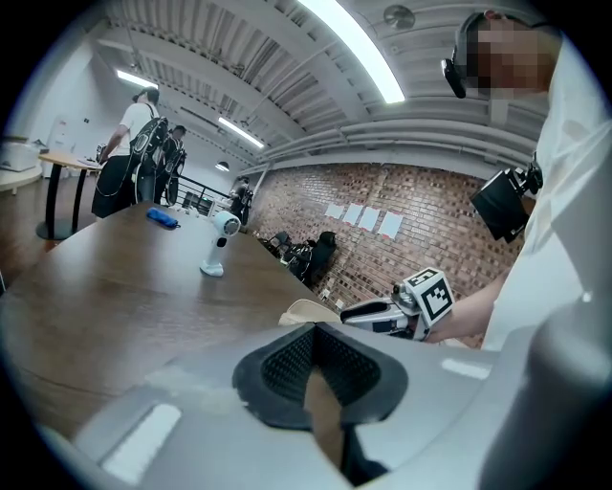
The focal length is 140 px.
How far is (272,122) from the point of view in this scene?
2.228 metres

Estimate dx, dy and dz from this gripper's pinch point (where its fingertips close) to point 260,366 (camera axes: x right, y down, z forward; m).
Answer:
(-0.029, -0.001, -0.059)

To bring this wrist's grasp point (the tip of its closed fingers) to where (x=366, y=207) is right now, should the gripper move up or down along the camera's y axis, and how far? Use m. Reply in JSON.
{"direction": "up", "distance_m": 0.573}

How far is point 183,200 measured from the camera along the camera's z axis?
3275 millimetres

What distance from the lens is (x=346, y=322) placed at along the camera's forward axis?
22.0cm

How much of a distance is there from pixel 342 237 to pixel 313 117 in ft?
7.737

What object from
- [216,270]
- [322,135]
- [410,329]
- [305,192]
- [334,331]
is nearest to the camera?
[334,331]

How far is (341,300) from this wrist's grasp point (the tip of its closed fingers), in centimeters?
170.9

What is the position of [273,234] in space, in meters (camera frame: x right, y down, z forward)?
(-0.740, -0.262, 3.017)

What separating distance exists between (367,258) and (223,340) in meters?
1.617

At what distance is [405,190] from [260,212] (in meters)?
3.429

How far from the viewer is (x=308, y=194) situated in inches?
103.79

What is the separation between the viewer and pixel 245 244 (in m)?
0.794

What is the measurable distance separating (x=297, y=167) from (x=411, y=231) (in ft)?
9.604

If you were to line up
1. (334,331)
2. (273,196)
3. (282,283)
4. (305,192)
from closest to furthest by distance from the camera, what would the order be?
(334,331)
(282,283)
(305,192)
(273,196)

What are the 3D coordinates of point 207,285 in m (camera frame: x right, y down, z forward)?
(-0.248, 0.094, 0.304)

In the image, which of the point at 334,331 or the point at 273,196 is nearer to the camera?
the point at 334,331

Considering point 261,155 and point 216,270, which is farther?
point 261,155

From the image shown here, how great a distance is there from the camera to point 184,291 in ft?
0.788

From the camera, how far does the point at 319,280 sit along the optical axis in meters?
1.955

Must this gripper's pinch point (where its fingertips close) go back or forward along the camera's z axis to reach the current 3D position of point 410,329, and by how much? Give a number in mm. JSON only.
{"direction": "forward", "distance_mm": 81}

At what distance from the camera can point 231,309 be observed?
0.279m

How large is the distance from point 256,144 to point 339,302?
366.5 cm

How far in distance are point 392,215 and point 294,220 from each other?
5.692ft

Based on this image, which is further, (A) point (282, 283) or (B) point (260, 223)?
(B) point (260, 223)

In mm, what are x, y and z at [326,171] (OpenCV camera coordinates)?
(329, -1399, 2482)

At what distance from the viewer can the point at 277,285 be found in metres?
0.514
